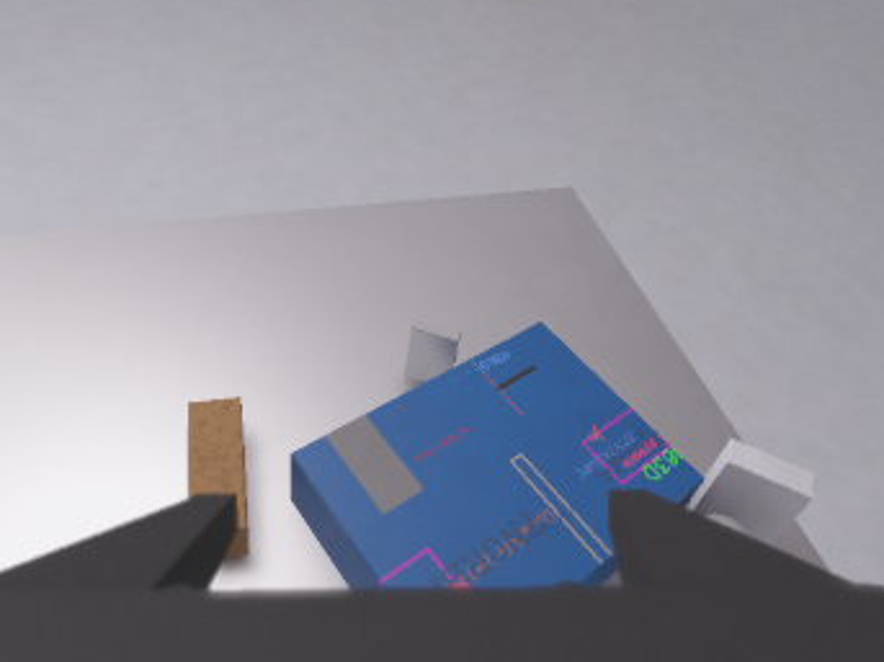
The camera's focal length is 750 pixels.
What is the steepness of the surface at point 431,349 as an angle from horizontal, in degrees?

89

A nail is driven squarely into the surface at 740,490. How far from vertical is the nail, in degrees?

90

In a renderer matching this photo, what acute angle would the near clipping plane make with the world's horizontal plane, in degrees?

42

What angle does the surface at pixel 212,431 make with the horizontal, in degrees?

0

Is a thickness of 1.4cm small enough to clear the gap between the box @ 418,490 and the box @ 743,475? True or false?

false

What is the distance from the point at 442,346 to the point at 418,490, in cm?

11.3

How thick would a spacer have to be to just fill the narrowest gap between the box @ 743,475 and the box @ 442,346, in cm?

17.8

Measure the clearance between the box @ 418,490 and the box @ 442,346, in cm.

1.4

